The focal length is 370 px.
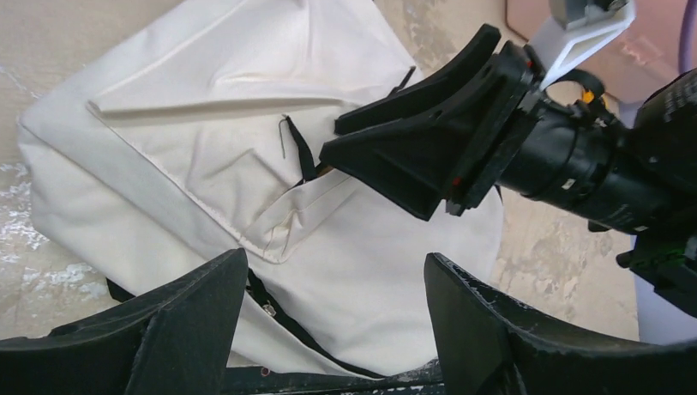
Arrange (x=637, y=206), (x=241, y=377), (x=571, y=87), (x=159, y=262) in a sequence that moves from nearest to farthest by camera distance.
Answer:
(x=637, y=206) < (x=159, y=262) < (x=241, y=377) < (x=571, y=87)

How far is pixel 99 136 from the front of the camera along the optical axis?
0.829 feet

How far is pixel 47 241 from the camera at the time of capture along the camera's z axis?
0.933 feet

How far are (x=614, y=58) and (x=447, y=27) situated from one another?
1.090 ft

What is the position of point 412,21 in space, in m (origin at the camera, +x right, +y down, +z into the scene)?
(0.091, -0.248, 0.517)

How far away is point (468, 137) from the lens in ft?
0.653

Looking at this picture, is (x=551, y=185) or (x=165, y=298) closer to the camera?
(x=165, y=298)

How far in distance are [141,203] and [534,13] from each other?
624 mm

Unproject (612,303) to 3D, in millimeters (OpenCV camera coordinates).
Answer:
(480, 193, 659)

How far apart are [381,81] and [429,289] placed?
0.247 metres

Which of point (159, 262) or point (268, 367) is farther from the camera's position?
point (268, 367)

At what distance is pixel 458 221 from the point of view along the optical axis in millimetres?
378

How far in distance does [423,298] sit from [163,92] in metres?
0.266

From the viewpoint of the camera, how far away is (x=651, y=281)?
217mm

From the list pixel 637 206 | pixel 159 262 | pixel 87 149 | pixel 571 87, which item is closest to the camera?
pixel 637 206

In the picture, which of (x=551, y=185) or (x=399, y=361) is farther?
(x=399, y=361)

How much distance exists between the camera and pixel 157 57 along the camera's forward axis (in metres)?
0.286

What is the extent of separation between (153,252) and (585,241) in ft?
2.214

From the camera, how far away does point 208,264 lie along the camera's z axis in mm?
123

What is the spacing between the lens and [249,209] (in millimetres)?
268

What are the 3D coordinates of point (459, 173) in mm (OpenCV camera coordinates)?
(64, -13, 210)

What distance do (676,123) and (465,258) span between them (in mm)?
222

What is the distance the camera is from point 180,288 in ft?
0.328
